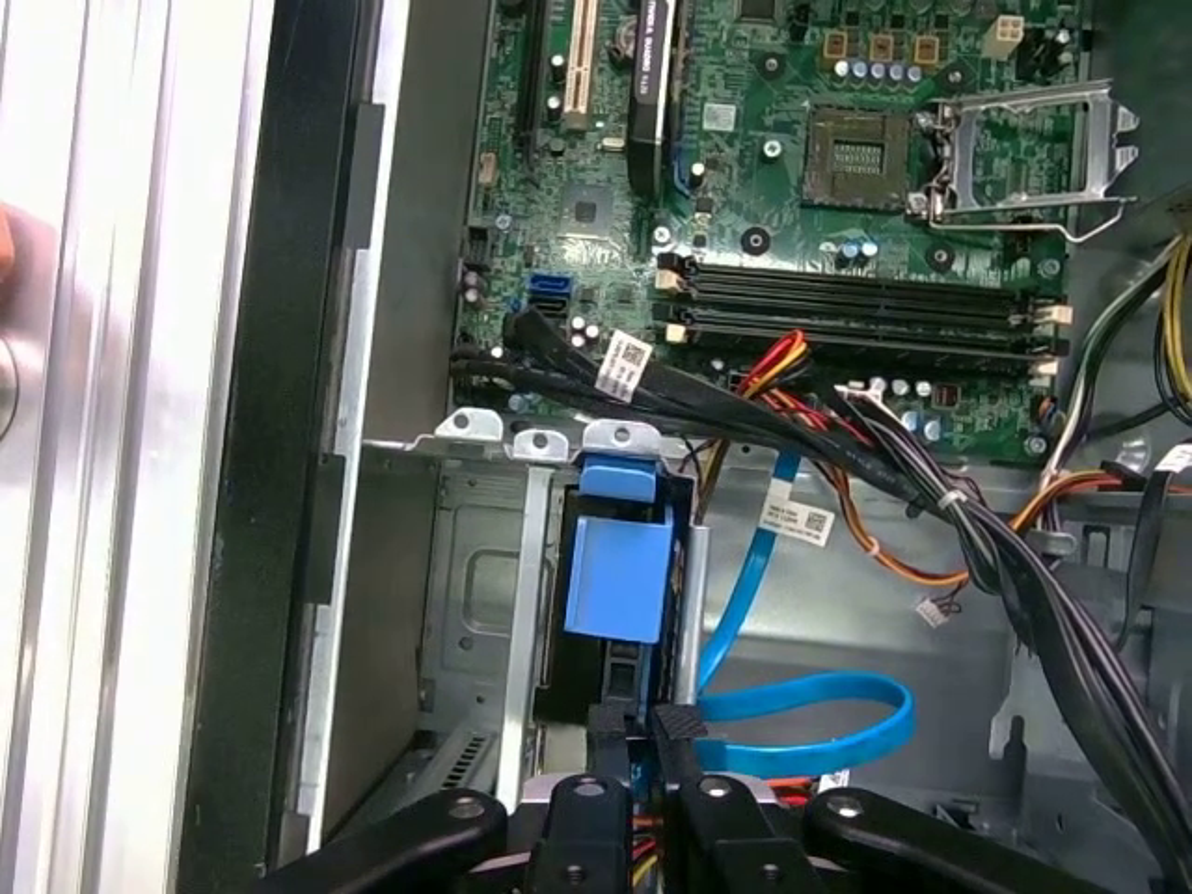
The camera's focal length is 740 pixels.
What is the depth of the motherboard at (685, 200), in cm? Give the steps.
Real span ≈ 24.3 cm
Edges: (474, 182), (1064, 233)
Apparent span = √((1064 − 474)² + (233 − 182)²) = 592 px
Distance from the camera = focal length × real span ÷ apparent span = 740 × 24.3 ÷ 592 = 30.4 cm
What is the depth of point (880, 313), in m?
0.293
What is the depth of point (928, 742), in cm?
31.2
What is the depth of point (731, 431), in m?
0.242
